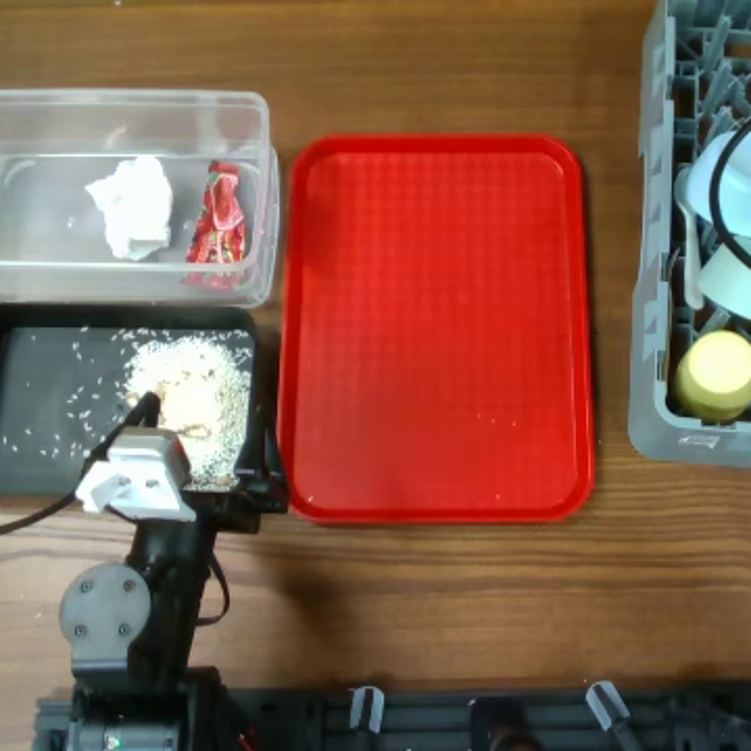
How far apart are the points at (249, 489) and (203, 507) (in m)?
0.037
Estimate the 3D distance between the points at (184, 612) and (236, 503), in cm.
8.3
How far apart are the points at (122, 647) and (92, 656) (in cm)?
1.8
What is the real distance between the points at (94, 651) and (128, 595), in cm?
3.7
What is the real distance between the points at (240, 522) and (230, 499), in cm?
2.7
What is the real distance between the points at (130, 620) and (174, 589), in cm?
8.1
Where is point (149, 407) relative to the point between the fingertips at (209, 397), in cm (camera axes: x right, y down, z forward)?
-4.9, 0.8, 0.3
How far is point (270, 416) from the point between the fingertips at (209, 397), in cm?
5.4
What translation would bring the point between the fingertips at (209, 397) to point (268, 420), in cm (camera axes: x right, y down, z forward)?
5.0, 1.7, -2.1
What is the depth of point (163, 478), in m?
0.690
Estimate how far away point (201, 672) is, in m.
0.706
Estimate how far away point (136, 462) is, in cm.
75.6
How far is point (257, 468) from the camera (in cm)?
68.3
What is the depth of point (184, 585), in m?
0.673
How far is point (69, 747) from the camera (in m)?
0.636
